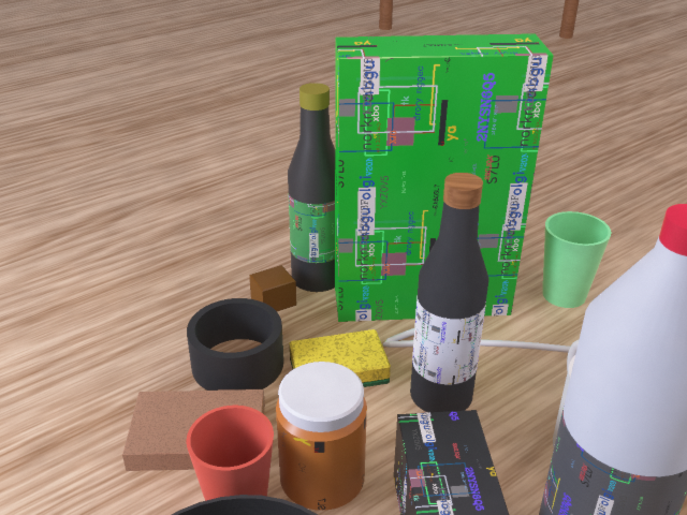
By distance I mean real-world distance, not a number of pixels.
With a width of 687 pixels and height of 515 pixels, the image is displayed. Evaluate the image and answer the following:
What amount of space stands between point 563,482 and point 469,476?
75 mm

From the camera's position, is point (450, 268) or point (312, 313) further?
point (312, 313)

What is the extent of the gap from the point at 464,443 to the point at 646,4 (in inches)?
61.45

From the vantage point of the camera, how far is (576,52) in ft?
5.079

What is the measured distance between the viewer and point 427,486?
560 millimetres

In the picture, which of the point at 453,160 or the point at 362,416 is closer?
the point at 362,416

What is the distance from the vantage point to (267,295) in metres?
0.828

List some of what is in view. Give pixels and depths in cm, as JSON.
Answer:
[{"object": "bottle", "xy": [451, 304], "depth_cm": 64.7}]

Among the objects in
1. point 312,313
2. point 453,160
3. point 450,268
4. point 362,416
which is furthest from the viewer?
point 312,313

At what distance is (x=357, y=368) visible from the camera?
29.06 inches

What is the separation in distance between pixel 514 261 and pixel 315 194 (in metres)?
0.219

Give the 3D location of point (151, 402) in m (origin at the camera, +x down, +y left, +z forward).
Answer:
(0.132, 0.174, 0.702)

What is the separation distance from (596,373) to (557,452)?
9.1cm

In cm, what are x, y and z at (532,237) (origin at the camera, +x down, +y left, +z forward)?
(-2.5, -23.9, 97.7)

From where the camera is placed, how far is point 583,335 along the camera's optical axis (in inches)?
18.40

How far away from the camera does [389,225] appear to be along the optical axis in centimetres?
76.9

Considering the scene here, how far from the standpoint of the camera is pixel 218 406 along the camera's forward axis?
0.699 metres

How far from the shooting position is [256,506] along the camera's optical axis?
55.7 cm
